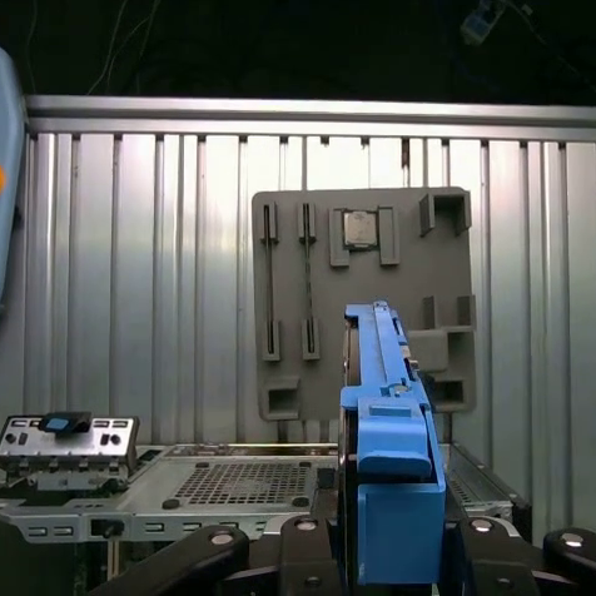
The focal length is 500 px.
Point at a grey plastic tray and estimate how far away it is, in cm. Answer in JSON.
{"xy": [333, 251], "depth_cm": 46.0}
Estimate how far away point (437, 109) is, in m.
0.489
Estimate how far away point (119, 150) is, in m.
0.475
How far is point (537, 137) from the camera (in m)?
0.494
